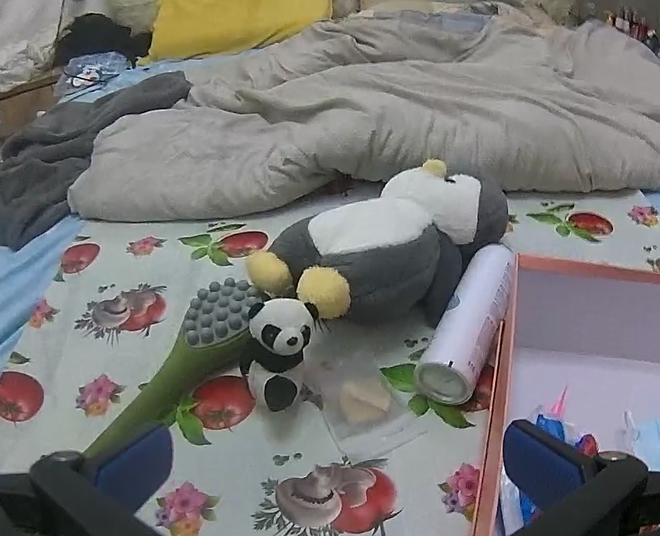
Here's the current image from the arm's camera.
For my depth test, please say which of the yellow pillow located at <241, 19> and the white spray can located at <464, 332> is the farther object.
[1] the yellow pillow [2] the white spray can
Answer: 1
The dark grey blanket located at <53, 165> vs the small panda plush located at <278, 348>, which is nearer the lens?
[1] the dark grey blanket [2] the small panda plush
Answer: 2
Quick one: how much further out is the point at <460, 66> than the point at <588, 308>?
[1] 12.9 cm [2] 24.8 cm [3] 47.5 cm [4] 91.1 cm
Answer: 3
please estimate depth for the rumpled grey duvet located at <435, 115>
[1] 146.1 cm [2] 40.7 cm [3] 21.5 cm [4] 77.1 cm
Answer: 4
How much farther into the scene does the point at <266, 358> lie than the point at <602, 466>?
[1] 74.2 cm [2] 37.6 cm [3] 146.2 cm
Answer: 2
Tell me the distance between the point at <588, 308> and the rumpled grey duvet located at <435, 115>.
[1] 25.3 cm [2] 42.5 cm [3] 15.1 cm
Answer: 2
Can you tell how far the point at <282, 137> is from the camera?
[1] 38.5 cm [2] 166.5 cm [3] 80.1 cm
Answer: 3
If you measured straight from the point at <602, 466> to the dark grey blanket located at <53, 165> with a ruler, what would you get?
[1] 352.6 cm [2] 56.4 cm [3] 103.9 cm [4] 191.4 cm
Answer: 3
